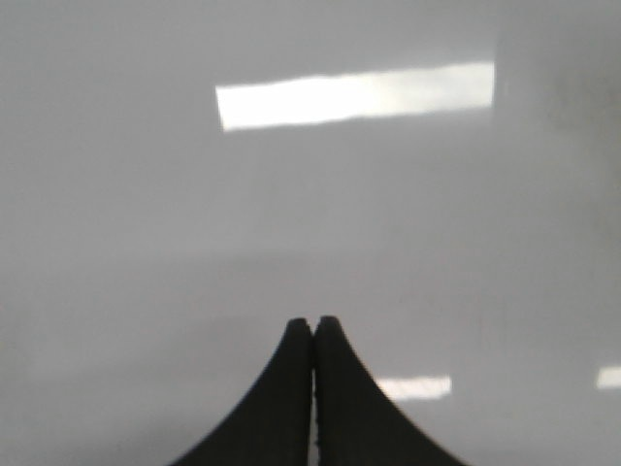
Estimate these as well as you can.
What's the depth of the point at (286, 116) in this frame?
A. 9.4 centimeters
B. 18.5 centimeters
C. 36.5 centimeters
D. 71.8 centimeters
B
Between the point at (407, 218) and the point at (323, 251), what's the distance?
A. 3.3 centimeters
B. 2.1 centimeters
A
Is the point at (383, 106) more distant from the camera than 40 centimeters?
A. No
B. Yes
A
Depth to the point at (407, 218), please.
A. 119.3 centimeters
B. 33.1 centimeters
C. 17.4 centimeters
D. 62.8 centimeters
C
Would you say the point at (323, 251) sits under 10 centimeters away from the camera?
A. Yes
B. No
B
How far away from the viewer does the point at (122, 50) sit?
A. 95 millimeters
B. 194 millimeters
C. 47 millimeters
B
